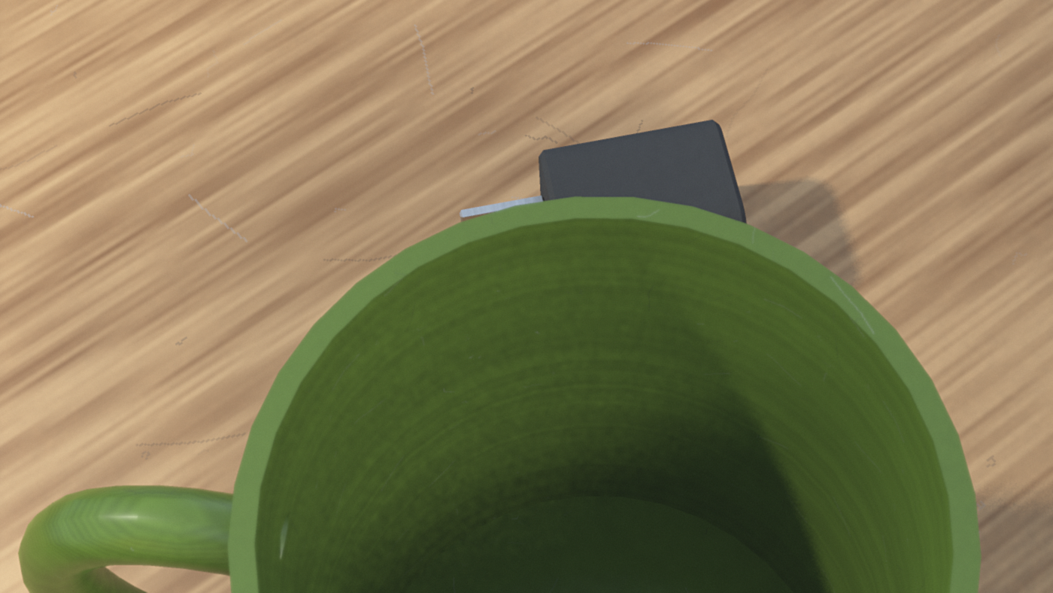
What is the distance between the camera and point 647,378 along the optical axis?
25.6 cm

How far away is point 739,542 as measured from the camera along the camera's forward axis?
0.970ft

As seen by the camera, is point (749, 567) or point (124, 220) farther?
point (124, 220)

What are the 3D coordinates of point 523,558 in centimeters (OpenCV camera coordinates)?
(0.0, 4.4, 29.6)

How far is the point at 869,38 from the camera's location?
34.6 cm

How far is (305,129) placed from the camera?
1.117 ft

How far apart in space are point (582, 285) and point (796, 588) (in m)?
0.084

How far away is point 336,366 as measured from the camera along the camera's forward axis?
8.46 inches

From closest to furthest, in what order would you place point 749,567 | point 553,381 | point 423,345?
point 423,345
point 553,381
point 749,567

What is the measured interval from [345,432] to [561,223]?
41mm

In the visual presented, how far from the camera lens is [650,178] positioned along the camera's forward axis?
0.301 meters

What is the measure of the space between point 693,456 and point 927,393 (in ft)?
0.251

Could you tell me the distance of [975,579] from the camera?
19.3cm

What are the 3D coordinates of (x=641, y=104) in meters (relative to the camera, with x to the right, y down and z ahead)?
(0.022, -0.037, 0.341)

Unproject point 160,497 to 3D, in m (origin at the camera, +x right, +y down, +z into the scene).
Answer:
(-0.044, 0.024, 0.214)

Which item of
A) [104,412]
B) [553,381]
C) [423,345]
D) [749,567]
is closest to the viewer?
[423,345]

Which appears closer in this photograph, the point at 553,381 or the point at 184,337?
the point at 553,381

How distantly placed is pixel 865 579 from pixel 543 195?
0.097 metres

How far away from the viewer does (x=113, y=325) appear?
1.059 ft

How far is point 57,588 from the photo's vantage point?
0.755 ft

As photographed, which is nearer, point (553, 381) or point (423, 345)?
point (423, 345)

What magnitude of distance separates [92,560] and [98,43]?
0.527ft

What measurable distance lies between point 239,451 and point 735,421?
0.097 m
